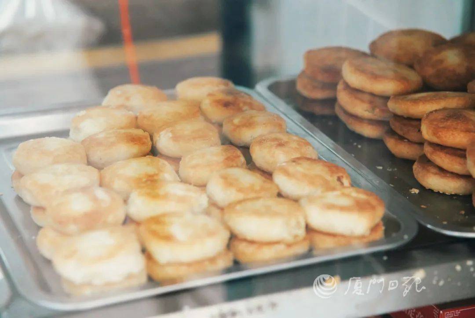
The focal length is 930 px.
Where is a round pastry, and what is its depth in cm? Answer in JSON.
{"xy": [100, 256], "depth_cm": 75.0}
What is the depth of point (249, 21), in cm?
110.7
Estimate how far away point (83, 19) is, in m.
0.912
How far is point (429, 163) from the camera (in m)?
0.972
